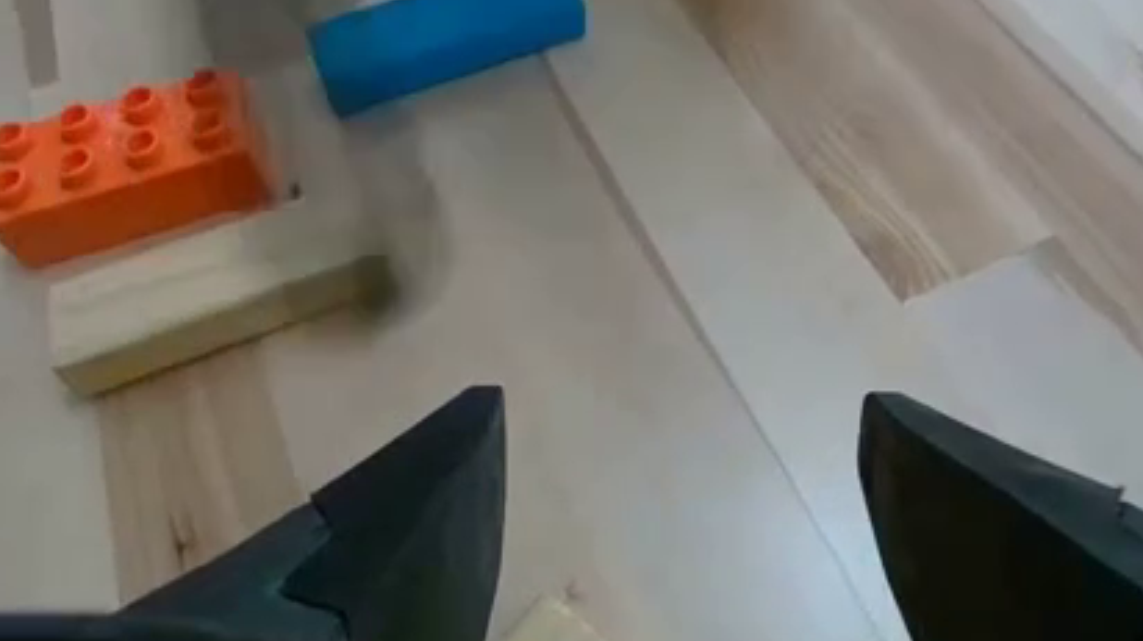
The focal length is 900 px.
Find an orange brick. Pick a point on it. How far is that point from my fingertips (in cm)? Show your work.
Where the fingertips would meet: pixel (695, 425), depth ≈ 10.9 cm
Orange brick: pixel (140, 165), depth ≈ 21.6 cm
Ahead = object depth - fingertip depth = 21.6 - 10.9 = 10.7 cm
Right of the fingertips ≈ -12.4 cm
Down from the fingertips ≈ -4.4 cm
Straight-line distance = √(ahead² + right² + down²) = √(10.7² + (-12.4)² + (-4.4)²) = 17.0 cm
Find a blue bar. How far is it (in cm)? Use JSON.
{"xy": [478, 20], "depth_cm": 25.0}
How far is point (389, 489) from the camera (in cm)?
7.8
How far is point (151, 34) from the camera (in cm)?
27.4
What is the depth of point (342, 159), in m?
0.241
